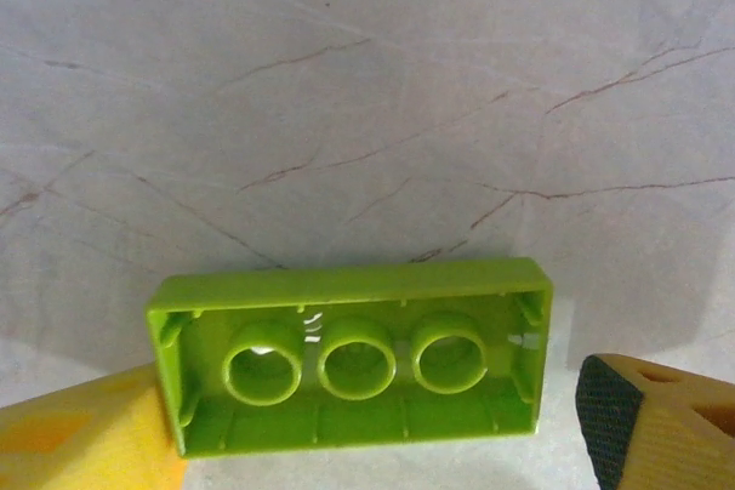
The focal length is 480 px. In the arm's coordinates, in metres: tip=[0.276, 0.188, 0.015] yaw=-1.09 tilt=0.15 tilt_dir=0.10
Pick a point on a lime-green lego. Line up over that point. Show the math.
Lime-green lego: at (279, 359)
Where the gripper would land: (390, 382)
Offset right in the picture: about -0.020 m
Offset up in the picture: about 0.010 m
Picture right, in the arm's axes = (cos(yaw), sin(yaw)) = (cos(-1.09), sin(-1.09)) = (0.462, -0.887)
Picture up, in the arm's axes = (-sin(yaw), cos(yaw)) = (0.887, 0.462)
Move = offset right * picture right + offset up * picture up = -0.020 * (0.462, -0.887) + 0.010 * (0.887, 0.462) = (0.000, 0.022) m
New position = tip + move = (0.276, 0.188) + (0.000, 0.022) = (0.276, 0.210) m
Length of the move = sqrt(0.000^2 + 0.022^2) = 0.022 m
Lined up before the move (within 0.02 m)? 0.022 >= 0.02, so no
